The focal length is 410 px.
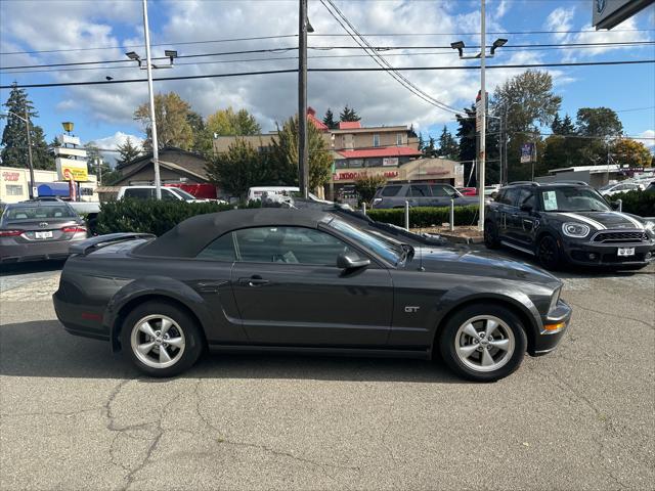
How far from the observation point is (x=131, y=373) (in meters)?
3.71

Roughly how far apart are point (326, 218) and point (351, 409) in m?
1.62

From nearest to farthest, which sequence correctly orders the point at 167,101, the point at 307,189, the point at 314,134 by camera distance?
the point at 307,189 → the point at 314,134 → the point at 167,101

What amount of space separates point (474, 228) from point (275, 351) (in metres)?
11.2

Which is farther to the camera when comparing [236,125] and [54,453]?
[236,125]

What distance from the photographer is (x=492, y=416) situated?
9.49 feet

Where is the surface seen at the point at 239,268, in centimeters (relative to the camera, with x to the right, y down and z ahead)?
(-74, 19, 348)

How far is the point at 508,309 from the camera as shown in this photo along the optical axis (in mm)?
3328

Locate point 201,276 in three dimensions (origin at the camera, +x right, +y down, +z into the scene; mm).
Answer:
(-1066, 263, 3471)

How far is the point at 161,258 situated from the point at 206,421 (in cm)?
149

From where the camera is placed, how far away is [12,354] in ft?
13.9

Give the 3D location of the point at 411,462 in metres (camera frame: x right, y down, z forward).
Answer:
(0.50, 1.28, 2.43)

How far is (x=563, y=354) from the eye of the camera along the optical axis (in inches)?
155

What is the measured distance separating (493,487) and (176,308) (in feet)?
8.71

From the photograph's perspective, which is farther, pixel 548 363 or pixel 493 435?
pixel 548 363

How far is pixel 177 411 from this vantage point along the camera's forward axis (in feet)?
10.00

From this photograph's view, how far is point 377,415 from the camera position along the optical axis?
9.61 feet

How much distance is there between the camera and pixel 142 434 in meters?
2.78

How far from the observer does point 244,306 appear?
3.43m

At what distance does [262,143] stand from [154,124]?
2071 centimetres

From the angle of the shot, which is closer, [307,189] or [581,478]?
[581,478]

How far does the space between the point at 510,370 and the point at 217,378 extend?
2.44 meters

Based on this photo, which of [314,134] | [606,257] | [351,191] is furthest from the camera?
[351,191]
